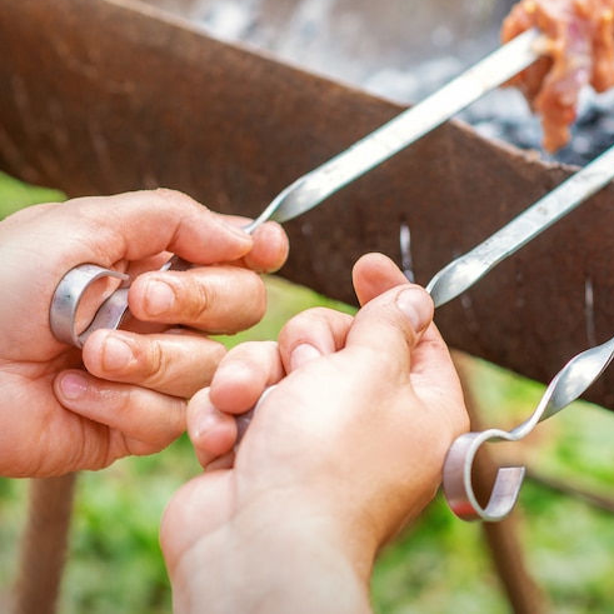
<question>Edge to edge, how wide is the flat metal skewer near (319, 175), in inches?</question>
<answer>0.4 inches</answer>
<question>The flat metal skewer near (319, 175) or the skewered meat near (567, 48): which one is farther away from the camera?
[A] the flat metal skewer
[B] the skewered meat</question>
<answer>[B] the skewered meat</answer>
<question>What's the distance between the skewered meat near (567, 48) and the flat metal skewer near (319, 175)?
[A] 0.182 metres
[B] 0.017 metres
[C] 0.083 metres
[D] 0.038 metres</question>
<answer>[A] 0.182 metres</answer>
